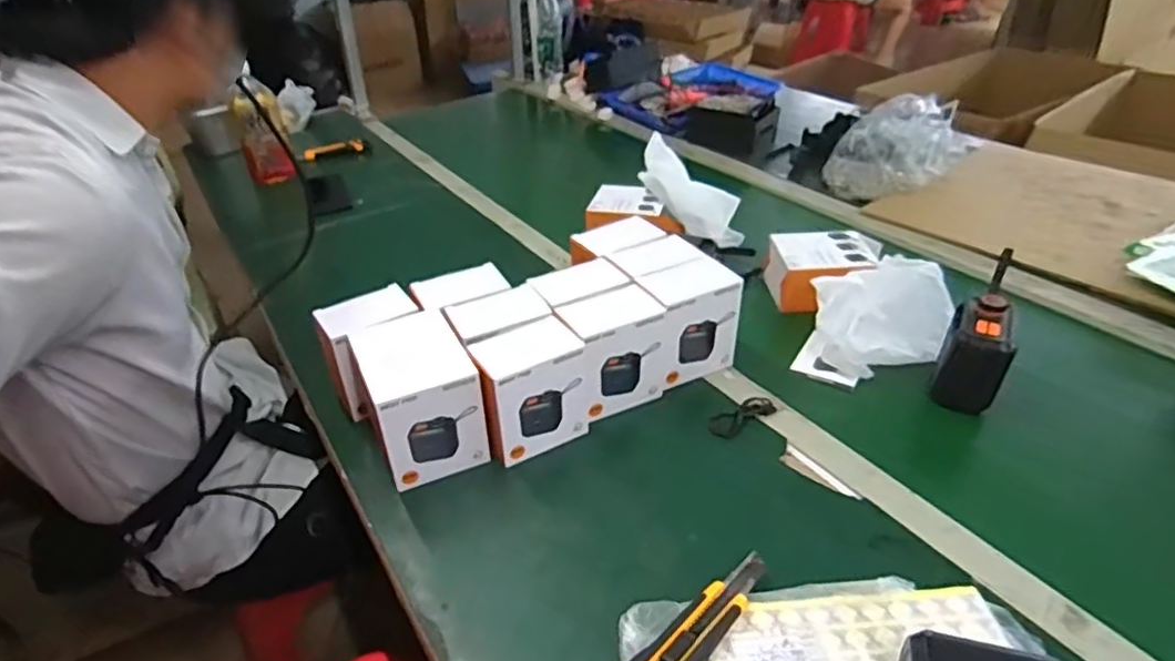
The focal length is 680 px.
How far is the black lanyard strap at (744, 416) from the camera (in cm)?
70.2
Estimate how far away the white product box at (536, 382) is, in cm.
68.2
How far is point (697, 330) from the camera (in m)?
0.716
